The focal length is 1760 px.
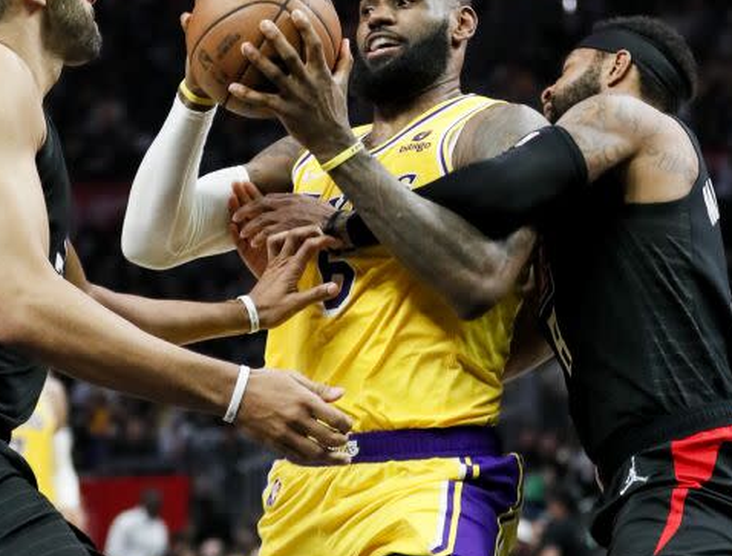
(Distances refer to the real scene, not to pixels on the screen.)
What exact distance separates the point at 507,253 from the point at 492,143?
0.39 meters

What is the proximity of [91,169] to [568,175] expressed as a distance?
20.1 metres

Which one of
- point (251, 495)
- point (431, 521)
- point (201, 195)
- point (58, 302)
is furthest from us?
point (251, 495)

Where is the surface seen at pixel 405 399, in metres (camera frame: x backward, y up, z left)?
(-4.93, -0.34, -0.11)

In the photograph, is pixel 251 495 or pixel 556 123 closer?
pixel 556 123

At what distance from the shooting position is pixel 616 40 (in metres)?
5.28

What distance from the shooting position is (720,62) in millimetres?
23636

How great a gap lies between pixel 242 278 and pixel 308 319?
1740 cm

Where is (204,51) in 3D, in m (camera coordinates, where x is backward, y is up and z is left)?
(-5.01, 0.65, 0.46)

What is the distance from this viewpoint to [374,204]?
4.75 metres

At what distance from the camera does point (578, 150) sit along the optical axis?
4789mm

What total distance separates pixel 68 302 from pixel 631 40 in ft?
6.95

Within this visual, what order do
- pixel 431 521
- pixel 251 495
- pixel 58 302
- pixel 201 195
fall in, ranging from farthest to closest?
pixel 251 495, pixel 201 195, pixel 431 521, pixel 58 302

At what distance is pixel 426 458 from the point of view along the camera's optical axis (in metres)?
4.88

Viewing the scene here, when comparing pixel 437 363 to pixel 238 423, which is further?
pixel 437 363

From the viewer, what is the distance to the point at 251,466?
1741 cm

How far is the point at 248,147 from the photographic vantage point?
937 inches

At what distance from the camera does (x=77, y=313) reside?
155 inches

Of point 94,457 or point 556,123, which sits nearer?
point 556,123

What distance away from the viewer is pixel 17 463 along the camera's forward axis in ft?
13.7

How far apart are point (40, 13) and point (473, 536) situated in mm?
1818

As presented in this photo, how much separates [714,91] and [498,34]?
3408 mm

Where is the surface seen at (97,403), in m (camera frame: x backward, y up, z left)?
(-20.37, -1.46, 3.13)
